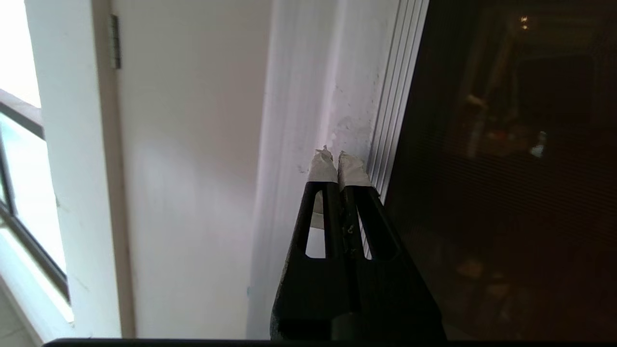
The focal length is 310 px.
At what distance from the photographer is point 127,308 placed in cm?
86.9
